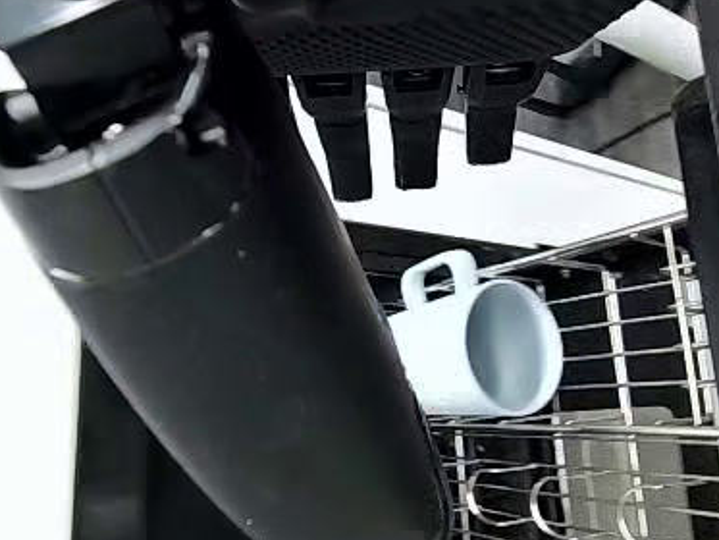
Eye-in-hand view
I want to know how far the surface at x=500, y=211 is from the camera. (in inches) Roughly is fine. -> 20 inches
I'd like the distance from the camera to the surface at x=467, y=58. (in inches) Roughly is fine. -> 3 inches
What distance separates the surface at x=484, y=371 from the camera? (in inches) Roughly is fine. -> 14 inches
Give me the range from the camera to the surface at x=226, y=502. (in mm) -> 82 millimetres
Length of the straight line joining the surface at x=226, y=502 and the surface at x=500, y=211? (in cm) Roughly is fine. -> 45 centimetres
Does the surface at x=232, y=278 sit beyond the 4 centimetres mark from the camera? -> Yes
